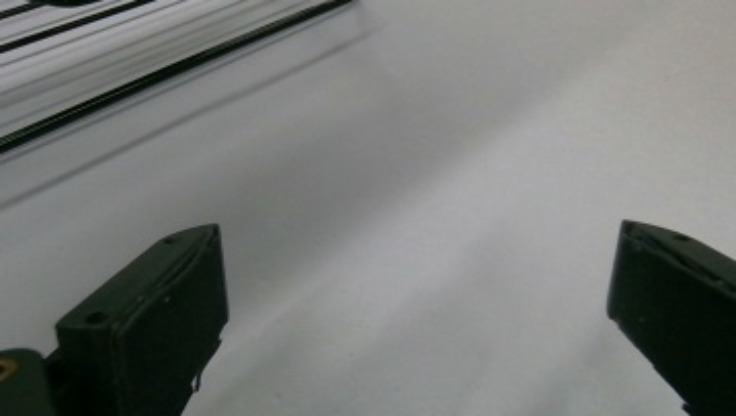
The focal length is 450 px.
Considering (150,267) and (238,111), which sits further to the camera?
(238,111)

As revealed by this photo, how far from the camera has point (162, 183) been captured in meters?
0.153

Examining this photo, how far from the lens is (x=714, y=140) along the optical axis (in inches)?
6.79

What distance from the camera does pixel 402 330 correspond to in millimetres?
125

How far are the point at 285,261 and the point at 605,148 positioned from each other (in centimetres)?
12.6

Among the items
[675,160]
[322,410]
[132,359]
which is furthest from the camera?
[675,160]

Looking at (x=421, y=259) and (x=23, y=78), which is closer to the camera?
(x=421, y=259)

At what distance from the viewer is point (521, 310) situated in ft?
0.426

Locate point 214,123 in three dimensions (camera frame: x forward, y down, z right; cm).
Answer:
(17.1, -3.2, -5.9)

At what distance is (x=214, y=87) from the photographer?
182 millimetres

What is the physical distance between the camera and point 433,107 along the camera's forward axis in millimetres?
179

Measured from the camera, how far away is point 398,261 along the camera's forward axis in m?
0.138

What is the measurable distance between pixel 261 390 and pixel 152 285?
59 mm

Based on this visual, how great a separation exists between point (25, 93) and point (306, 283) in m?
0.143

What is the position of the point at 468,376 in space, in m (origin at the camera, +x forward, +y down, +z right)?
(0.119, 0.045, 0.027)

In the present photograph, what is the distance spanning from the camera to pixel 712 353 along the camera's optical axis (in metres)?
0.067

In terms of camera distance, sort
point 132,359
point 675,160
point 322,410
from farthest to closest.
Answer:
point 675,160 → point 322,410 → point 132,359

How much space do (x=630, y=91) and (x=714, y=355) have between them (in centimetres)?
15.3

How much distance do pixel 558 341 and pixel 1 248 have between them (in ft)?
0.557

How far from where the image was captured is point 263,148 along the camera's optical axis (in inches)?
6.46

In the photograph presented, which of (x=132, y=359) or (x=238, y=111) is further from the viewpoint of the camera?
(x=238, y=111)

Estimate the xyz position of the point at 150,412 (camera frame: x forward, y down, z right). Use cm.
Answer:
(6.6, 3.1, -3.2)

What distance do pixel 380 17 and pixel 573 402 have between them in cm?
18.0
